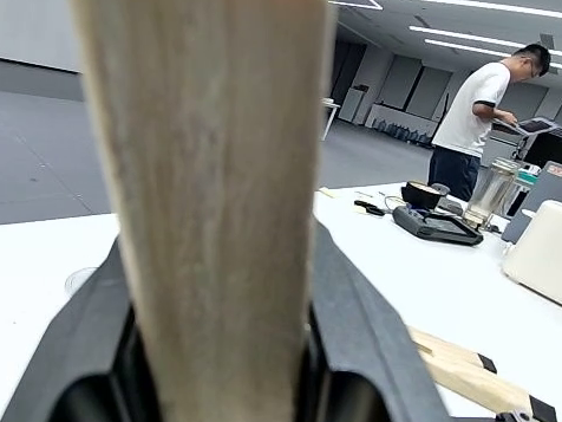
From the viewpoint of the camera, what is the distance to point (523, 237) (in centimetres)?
77.7

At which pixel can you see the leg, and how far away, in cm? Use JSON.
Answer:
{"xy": [211, 205], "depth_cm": 5.1}

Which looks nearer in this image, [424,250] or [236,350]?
[236,350]

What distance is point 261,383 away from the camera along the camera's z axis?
62 mm

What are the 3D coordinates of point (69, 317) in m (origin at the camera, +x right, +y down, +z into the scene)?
(-0.036, 0.018, 0.058)

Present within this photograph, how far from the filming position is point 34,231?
390 mm

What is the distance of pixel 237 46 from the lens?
44 millimetres

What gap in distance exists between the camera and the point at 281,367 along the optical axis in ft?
0.201

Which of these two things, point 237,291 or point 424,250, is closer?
point 237,291

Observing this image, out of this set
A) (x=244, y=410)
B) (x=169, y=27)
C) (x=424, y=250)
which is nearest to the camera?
(x=169, y=27)

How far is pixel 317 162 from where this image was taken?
5.2cm

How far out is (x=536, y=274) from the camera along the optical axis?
76.0 centimetres

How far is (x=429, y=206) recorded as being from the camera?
3.199 ft

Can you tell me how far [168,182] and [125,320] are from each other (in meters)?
0.026

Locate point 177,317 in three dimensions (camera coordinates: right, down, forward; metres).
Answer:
(-0.017, 0.017, 0.057)

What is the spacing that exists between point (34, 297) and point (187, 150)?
0.342m

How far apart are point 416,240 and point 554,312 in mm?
259

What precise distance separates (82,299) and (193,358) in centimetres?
2.2
